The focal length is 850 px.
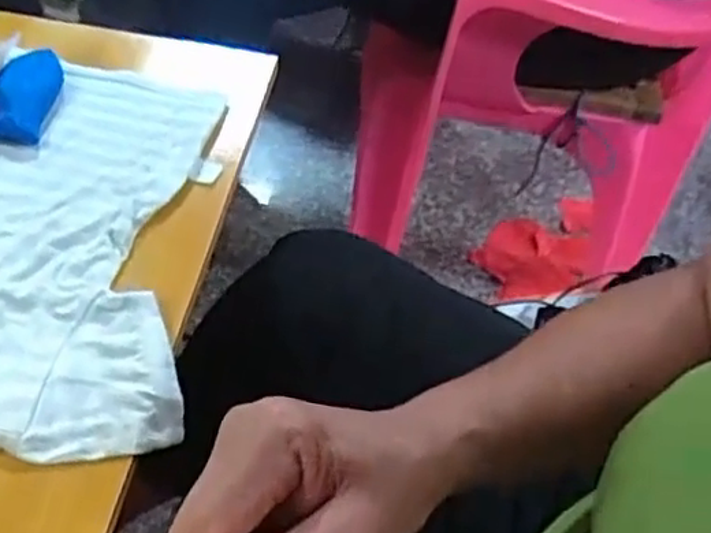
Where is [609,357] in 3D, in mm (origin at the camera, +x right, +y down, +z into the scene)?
(109, 39, 381)

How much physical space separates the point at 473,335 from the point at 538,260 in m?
0.594

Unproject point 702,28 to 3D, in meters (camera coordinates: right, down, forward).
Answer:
(0.299, -0.208, 0.764)

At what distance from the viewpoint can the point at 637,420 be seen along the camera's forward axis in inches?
13.24

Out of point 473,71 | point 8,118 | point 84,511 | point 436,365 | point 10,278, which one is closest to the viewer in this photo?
point 84,511

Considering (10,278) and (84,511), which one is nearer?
(84,511)

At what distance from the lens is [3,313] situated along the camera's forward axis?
501 mm

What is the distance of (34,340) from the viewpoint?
49.7 cm

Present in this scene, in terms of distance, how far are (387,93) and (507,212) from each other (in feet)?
1.161

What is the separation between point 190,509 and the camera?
0.283 m

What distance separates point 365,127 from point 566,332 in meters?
0.671

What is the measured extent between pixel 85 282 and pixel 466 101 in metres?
0.537

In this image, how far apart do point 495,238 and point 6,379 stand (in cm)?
84.8

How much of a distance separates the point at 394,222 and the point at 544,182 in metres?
0.320

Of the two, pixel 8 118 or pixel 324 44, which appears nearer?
pixel 8 118

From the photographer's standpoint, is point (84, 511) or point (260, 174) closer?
point (84, 511)

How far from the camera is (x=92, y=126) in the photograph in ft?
2.011

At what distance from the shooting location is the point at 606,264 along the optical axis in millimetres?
1205

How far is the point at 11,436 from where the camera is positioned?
455 millimetres

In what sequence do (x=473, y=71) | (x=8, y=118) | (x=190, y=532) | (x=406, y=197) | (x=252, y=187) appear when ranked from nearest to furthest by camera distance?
(x=190, y=532), (x=8, y=118), (x=473, y=71), (x=406, y=197), (x=252, y=187)

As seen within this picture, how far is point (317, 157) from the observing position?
51.35 inches

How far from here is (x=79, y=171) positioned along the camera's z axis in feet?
1.925

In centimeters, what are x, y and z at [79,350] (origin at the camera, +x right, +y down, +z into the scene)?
(-16.5, 5.0, 49.5)
